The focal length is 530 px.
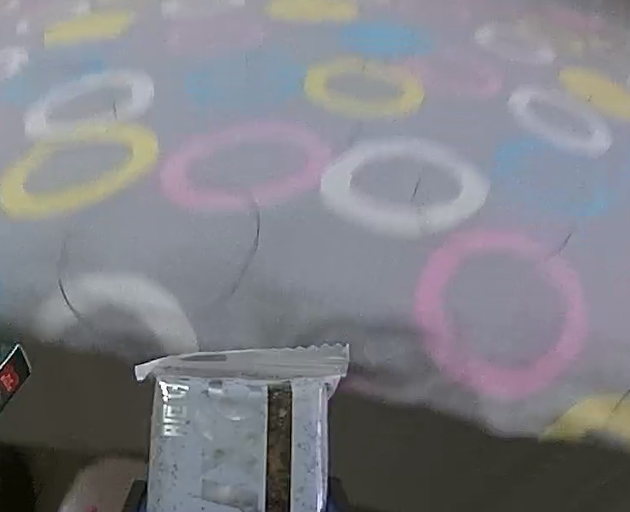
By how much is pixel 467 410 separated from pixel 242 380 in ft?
0.540

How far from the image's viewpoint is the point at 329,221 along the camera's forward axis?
29.4cm

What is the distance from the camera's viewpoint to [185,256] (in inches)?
10.71

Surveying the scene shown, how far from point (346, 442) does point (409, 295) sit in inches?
3.58

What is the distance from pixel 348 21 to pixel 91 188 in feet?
1.277

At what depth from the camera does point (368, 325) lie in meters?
0.252

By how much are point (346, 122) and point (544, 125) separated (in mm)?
185

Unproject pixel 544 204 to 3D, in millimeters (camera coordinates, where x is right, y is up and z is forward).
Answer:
(155, 41, 332)

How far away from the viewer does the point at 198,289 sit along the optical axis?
0.860 feet

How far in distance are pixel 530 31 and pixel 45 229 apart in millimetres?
650

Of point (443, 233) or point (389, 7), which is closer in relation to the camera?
point (443, 233)

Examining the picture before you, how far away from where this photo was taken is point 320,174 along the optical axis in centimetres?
32.8

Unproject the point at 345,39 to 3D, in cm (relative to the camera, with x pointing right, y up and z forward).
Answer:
(3.7, 22.8, 51.8)

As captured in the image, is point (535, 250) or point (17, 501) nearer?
point (535, 250)

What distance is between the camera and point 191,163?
330 millimetres

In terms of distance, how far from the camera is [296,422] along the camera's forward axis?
106mm

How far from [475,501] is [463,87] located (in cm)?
35.2

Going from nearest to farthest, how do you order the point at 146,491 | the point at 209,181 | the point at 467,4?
the point at 146,491 → the point at 209,181 → the point at 467,4

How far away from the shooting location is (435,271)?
0.275 metres

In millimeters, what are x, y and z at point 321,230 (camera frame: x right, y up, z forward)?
(4, 14, 289)

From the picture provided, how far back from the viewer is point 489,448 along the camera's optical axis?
0.799 ft

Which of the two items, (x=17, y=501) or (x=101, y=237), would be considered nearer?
(x=101, y=237)

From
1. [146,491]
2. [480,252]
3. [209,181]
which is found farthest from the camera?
[209,181]
